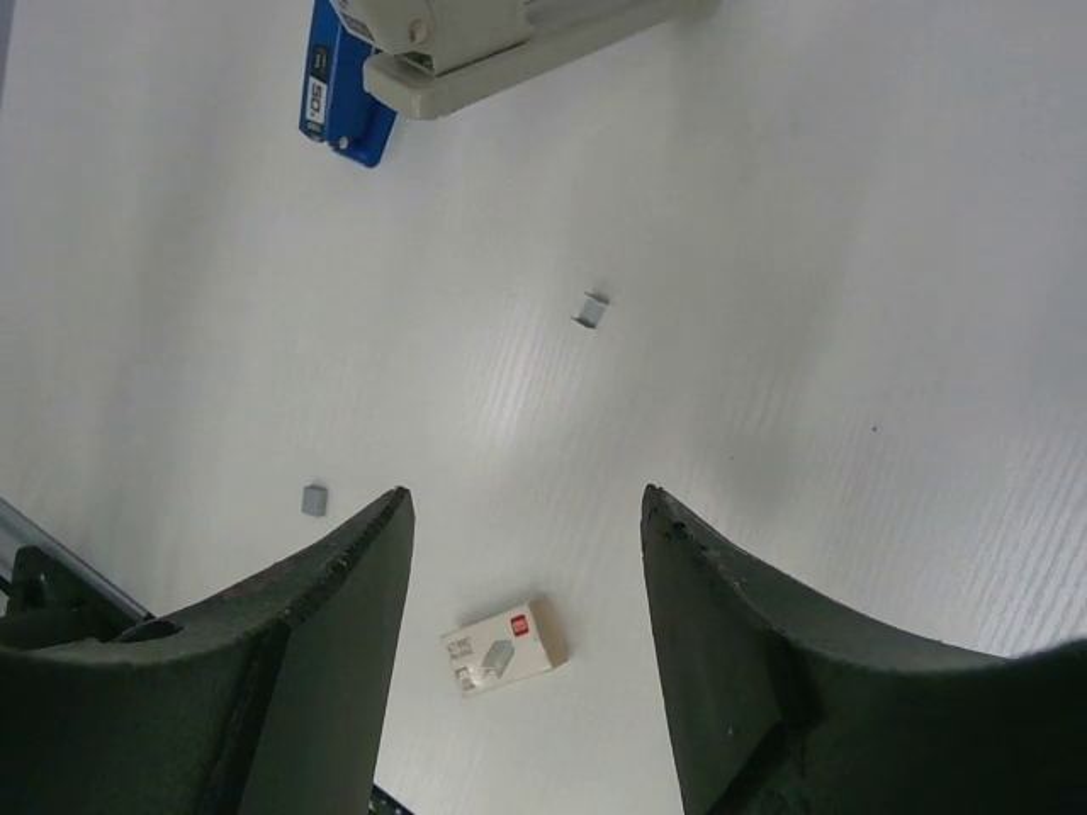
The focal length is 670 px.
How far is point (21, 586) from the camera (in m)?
0.494
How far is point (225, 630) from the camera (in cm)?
7.2
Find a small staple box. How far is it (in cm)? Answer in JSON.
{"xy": [518, 644], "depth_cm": 29.4}
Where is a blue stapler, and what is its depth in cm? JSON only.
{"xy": [342, 118], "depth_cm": 32.4}
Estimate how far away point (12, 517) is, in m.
0.526
